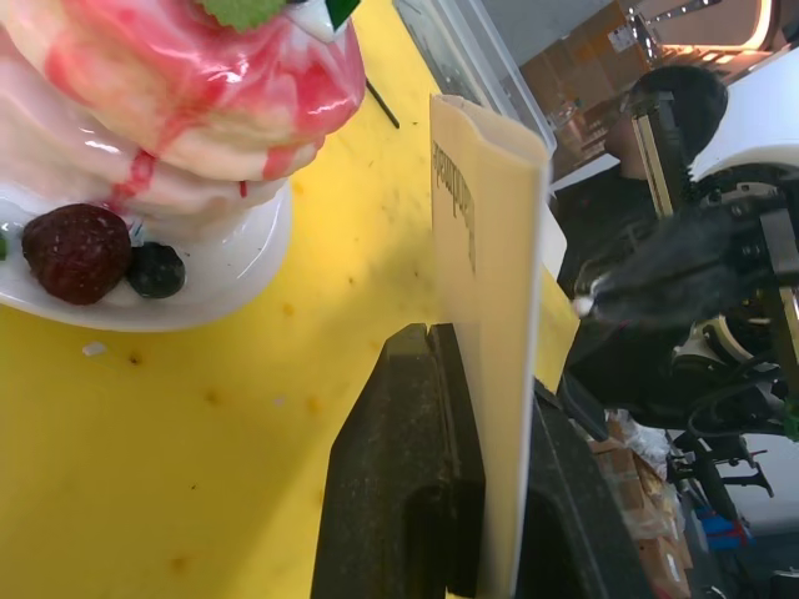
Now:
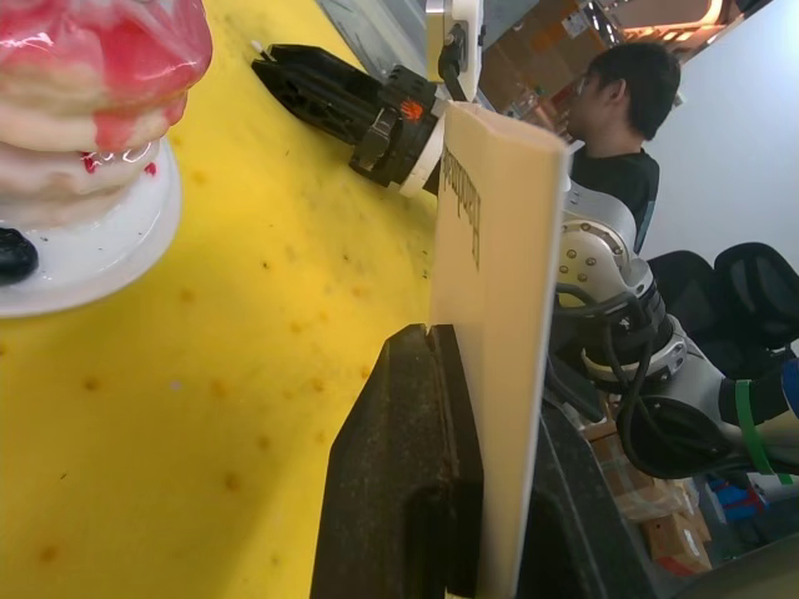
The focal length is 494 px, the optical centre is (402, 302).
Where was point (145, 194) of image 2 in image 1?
[264, 209]
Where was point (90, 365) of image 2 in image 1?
[215, 378]
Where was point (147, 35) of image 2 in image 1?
[326, 75]
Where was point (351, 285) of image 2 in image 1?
[422, 303]
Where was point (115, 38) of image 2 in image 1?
[306, 80]
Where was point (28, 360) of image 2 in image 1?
[166, 371]
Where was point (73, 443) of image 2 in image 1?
[204, 457]
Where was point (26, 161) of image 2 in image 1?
[196, 185]
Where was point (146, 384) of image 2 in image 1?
[260, 400]
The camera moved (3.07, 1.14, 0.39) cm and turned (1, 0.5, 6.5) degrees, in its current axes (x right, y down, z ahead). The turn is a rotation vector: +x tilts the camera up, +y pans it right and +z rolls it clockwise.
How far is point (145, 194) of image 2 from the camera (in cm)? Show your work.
Match in image 1: (264, 209)
Lens distortion: small
Corrected for the turn = (264, 209) rotated by (-1, -0.5, -6.5) degrees = (251, 234)
Parallax in x = 251 - 145 = 106 px
Pixels from centre = 251 - 402 = -151 px
Depth = (focal length × move right - pixels from centre × move ahead) / parallax = (494 × 3.07 - (-151) × 0.39) / 106 = (1516.58 - (-58.89)) / 106 = 1575.47 / 106 = 14.9 cm
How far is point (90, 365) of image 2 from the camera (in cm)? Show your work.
Match in image 1: (215, 378)
Lens distortion: small
Corrected for the turn = (215, 378) rotated by (-1, -0.5, -6.5) degrees = (220, 408)
Parallax in x = 220 - 90 = 130 px
Pixels from centre = 220 - 402 = -182 px
Depth = (focal length × move right - pixels from centre × move ahead) / parallax = (494 × 3.07 - (-182) × 0.39) / 130 = (1516.58 - (-70.98)) / 130 = 1587.56 / 130 = 12.2 cm
